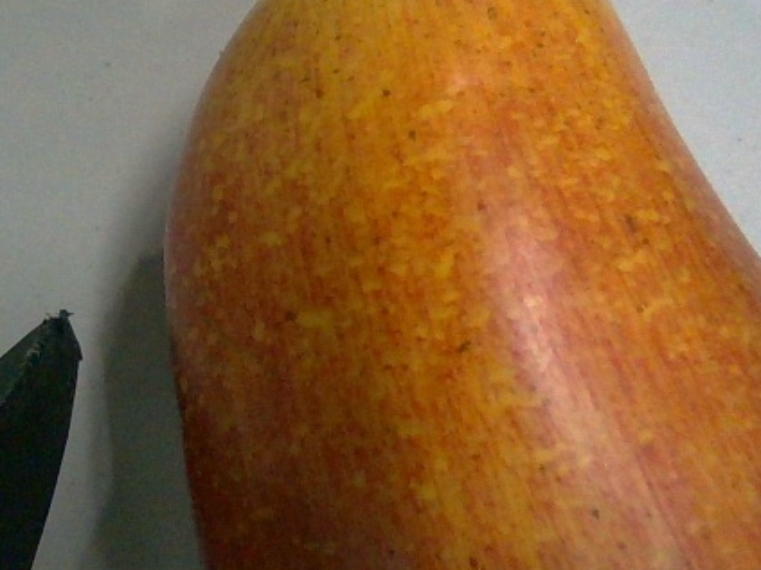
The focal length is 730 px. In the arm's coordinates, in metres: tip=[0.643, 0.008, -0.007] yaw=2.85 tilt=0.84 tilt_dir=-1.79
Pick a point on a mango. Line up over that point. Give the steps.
Mango: pixel (468, 279)
Where the gripper would land: (368, 346)
Error right in the picture ~ 0.009 m
Error up in the picture ~ 0.002 m
Picture right, in the arm's axes = (cos(yaw), sin(yaw)) = (cos(2.85), sin(2.85)) = (-0.958, 0.287)
Picture up, in the arm's axes = (-sin(yaw), cos(yaw)) = (-0.287, -0.958)
Move = error right * picture right + error up * picture up = 0.009 * (-0.958, 0.287) + 0.002 * (-0.287, -0.958) = (-0.009, 0.001) m
Goal = tip + move = (0.643, 0.008) + (-0.009, 0.001) = (0.634, 0.009) m
Distance to move = sqrt((-0.009)**2 + 0.001**2) = 0.009 m
Already lined up (within 0.02 m)? 0.009 < 0.02, so yes
